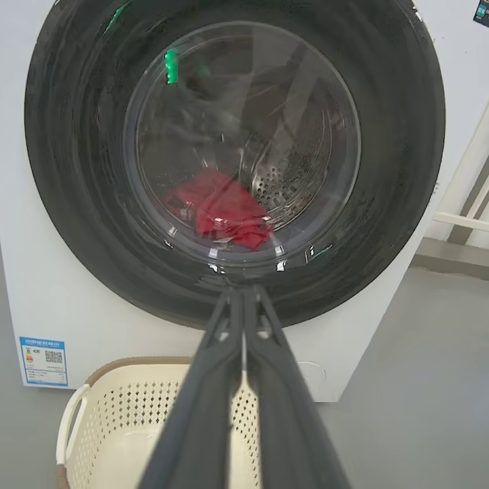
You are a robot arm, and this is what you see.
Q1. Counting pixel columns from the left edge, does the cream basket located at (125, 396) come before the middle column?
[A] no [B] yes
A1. [B]

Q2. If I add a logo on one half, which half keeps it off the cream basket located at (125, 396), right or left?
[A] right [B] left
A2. [A]

